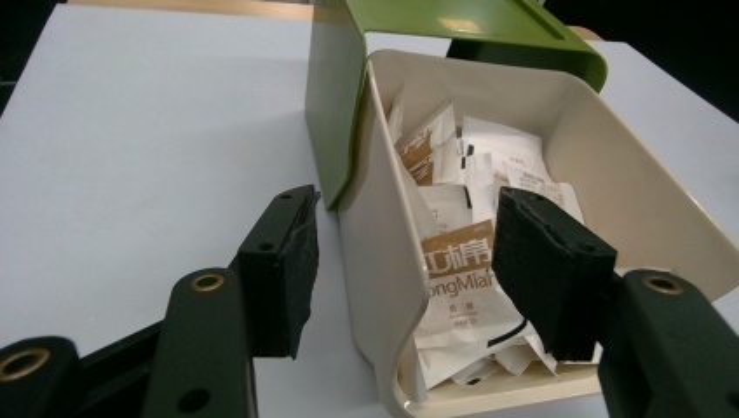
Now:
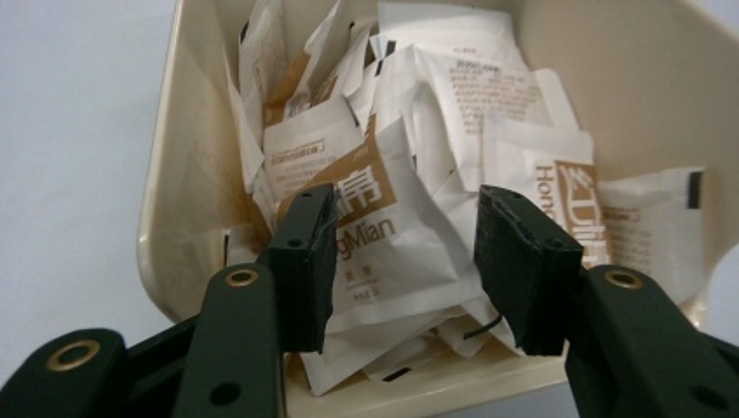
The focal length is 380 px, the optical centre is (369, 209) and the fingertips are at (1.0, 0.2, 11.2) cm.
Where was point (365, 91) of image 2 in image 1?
[458, 180]
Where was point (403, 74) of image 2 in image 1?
[483, 172]
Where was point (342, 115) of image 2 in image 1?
[456, 198]
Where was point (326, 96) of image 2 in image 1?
[426, 178]
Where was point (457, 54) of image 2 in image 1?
[513, 163]
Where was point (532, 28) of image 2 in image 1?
[555, 152]
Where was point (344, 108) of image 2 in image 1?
[459, 193]
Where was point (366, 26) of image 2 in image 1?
[454, 130]
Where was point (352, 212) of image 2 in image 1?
[467, 266]
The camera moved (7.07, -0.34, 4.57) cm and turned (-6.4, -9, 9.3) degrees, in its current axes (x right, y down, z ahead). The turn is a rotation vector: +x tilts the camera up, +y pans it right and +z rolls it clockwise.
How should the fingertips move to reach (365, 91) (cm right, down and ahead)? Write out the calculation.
In image 1: (458, 180)
Lens distortion: small
Corrected for the turn = (458, 180) rotated by (6.4, 9, -9.3) degrees = (516, 114)
Shift in x = 516 - 365 = 151 px
Pixels from centre = 516 - 369 = 147 px
Depth = (focal length × move right - pixels from centre × move ahead) / shift = (380 × 7.07 - 147 × 4.57) / 151 = (2686.6 - 671.79) / 151 = 2014.81 / 151 = 13.3 cm
Right of the camera = (x - centre x) × depth / focal length = (365 - 369) × 13.3 / 380 = -0.1 cm
Down from the camera = (y - centre y) × depth / focal length = (91 - 209) × 13.3 / 380 = -4.1 cm
Offset = (right, down, depth) - fingertips = (-0.1, -4.1, 13.3) - (1.0, 0.2, 11.2) = (-1.1, -4.3, 2.1) cm
Between the fingers? no
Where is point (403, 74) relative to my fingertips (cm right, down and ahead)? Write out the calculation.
In image 1: (483, 172)
Lens distortion: small
Corrected for the turn = (483, 172) rotated by (6.4, 9, -9.3) degrees = (543, 100)
Shift in x = 543 - 403 = 140 px
Pixels from centre = 543 - 369 = 174 px
Depth = (focal length × move right - pixels from centre × move ahead) / shift = (380 × 7.07 - 174 × 4.57) / 140 = (2686.6 - 795.18) / 140 = 1891.42 / 140 = 13.5 cm
Right of the camera = (x - centre x) × depth / focal length = (403 - 369) × 13.5 / 380 = 1.2 cm
Down from the camera = (y - centre y) × depth / focal length = (74 - 209) × 13.5 / 380 = -4.8 cm
Offset = (right, down, depth) - fingertips = (1.2, -4.8, 13.5) - (1.0, 0.2, 11.2) = (0.2, -5.0, 2.3) cm
Between the fingers? no
